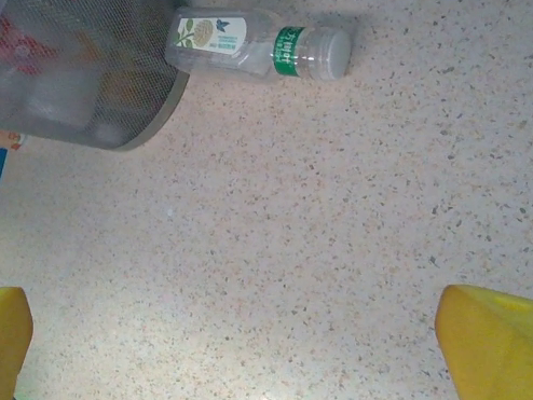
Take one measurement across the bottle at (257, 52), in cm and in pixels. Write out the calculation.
True size ~ 5.9 cm
Edges: (256, 81), (259, 10)
Apparent size = sqrt((259 - 256)**2 + (81 - 10)**2) = 71 px
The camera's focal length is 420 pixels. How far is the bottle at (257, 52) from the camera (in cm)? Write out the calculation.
Depth = focal length * true size / apparent size = 420 * 5.9 / 71 = 34.9 cm
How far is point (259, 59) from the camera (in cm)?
34.3
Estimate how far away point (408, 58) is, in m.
0.31
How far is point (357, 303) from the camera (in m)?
0.29
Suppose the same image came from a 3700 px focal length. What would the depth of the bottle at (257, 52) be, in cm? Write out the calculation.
Depth = focal length * true size / apparent size = 3700 * 5.9 / 71 = 307.5 cm
